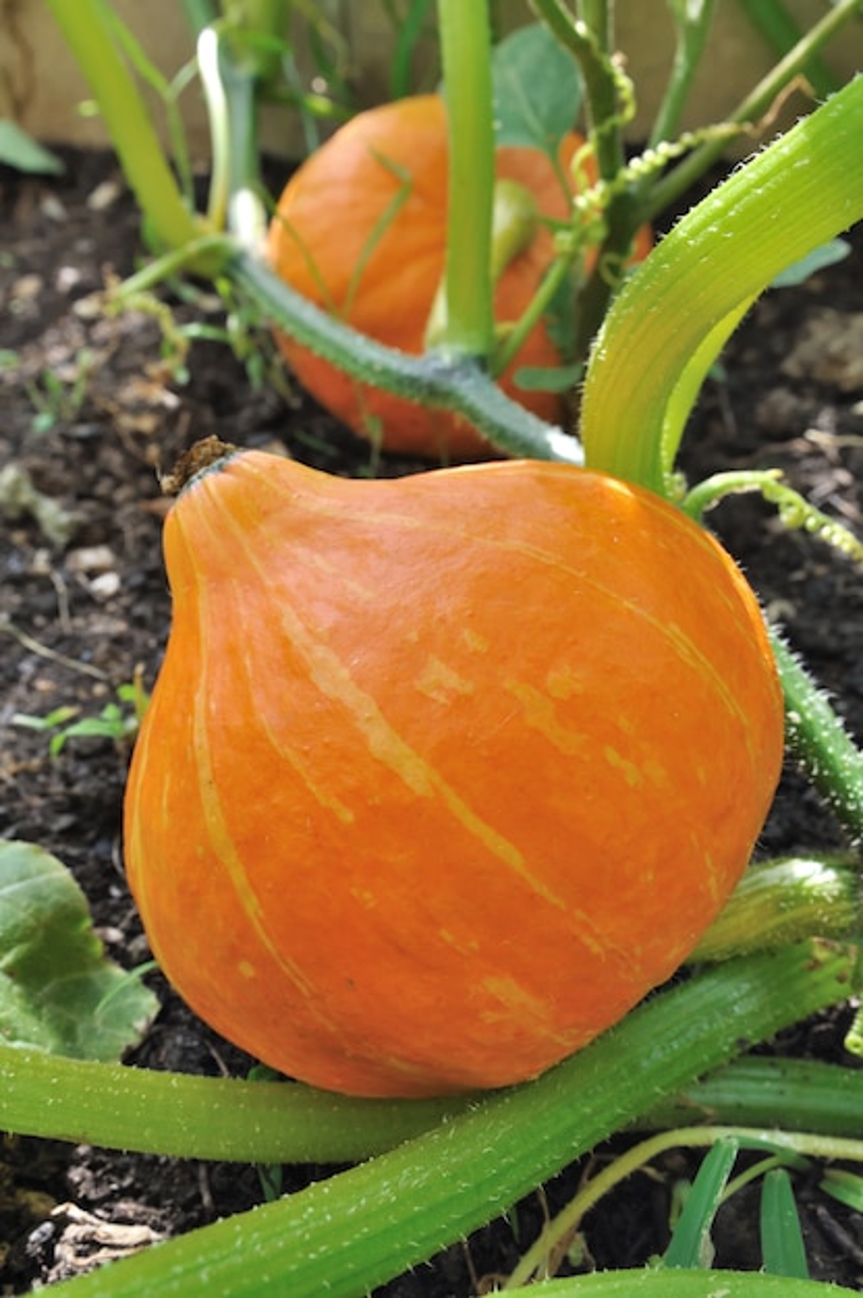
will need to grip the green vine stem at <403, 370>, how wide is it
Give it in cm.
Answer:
1.4 centimetres wide.
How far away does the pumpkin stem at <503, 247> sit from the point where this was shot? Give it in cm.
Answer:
It's 86.7 centimetres away.
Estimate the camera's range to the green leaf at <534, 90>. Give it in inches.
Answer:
I'd estimate 34.3 inches.
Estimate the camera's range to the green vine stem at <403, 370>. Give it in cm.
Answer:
It's roughly 79.3 centimetres from the lens.
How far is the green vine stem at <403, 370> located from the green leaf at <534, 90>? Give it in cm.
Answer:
15.4 centimetres
